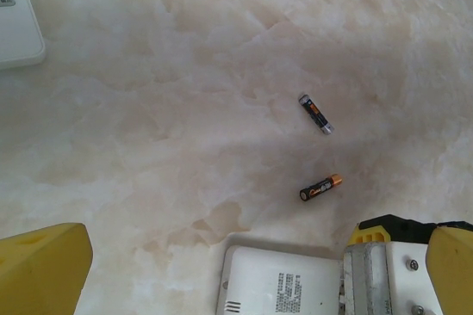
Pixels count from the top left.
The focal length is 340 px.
The way the white remote control at pixel <14, 36> must go, vertically in the frame, to land at the battery at pixel <332, 181> is down.
The white remote control at pixel <14, 36> lies, in relation to the battery at pixel <332, 181>, on the left side of it in the image.
